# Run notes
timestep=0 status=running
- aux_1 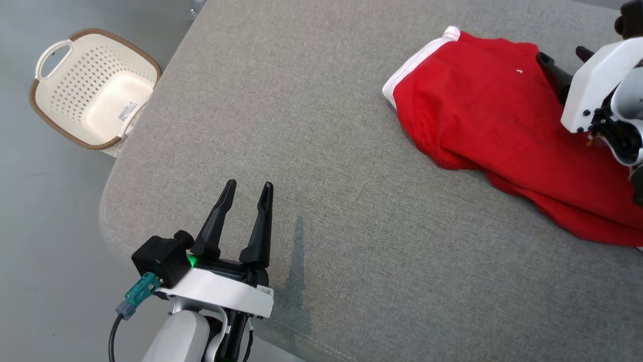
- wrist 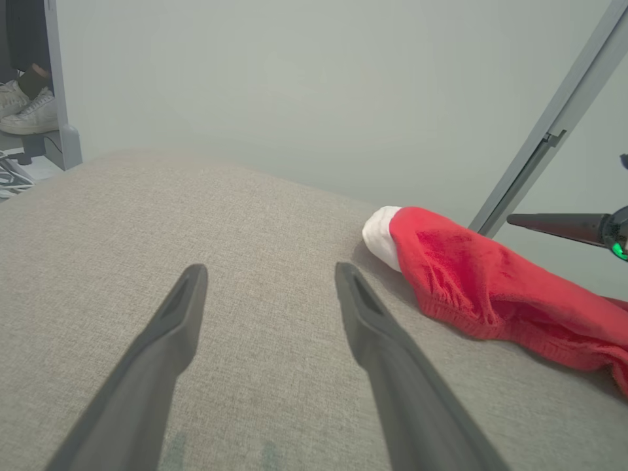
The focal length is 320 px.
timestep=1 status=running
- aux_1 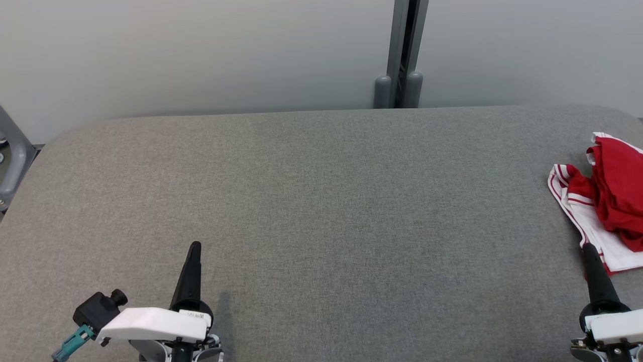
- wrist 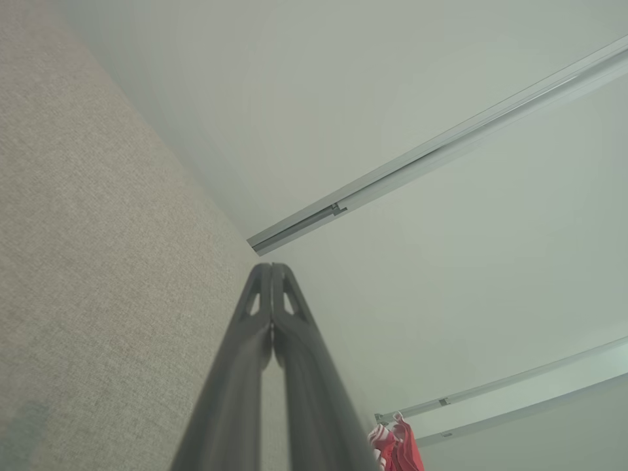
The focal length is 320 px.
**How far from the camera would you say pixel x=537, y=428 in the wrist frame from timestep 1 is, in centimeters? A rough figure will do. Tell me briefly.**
Approximately 113 centimetres.

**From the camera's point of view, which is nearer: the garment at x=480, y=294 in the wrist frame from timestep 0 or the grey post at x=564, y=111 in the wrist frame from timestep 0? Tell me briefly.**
The garment is the nearer one.

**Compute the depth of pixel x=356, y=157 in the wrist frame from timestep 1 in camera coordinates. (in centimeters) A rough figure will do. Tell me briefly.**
72 centimetres, roughly.

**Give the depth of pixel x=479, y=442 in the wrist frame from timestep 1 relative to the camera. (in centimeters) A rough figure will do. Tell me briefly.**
Its depth is about 114 centimetres.

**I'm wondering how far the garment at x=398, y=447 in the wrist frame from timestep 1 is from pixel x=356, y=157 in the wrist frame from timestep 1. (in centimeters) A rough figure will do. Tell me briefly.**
Around 55 centimetres.

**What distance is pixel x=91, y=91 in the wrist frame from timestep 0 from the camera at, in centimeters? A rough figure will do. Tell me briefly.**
Pixel x=91, y=91 in the wrist frame from timestep 0 sits about 64 centimetres away.

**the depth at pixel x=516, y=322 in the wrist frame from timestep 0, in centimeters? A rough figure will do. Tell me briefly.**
Around 26 centimetres.

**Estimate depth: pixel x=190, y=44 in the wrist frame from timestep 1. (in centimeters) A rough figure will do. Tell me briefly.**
54 centimetres.

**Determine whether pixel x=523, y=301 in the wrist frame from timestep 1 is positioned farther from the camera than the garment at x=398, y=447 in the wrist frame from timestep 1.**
Yes

